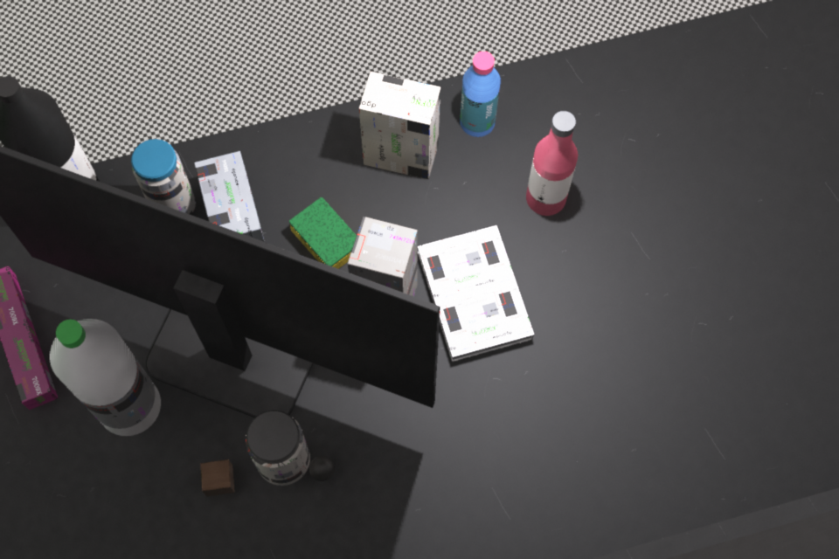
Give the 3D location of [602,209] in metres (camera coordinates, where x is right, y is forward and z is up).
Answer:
(0.272, 1.777, 0.104)

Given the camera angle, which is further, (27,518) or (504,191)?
(504,191)

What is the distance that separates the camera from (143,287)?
5.185ft

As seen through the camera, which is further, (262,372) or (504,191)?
(504,191)

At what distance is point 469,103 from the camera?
5.702 ft

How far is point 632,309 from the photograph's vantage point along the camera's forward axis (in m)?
1.719

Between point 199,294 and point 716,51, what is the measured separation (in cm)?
93.7

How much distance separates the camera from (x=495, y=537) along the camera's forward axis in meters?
1.598

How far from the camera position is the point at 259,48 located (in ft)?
9.589

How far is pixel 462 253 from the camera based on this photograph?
172.6 cm

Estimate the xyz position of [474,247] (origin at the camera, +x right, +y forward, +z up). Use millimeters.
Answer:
(80, 1730, 46)

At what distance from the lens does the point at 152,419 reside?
1644 mm

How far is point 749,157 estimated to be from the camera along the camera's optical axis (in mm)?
1810

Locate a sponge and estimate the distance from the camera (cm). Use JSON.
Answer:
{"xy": [323, 233], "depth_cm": 172.6}

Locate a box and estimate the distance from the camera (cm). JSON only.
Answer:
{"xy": [23, 345], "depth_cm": 165.7}

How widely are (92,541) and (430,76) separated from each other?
1617 mm

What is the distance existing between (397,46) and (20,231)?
1.531 meters

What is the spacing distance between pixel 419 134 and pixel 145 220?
1.572 feet
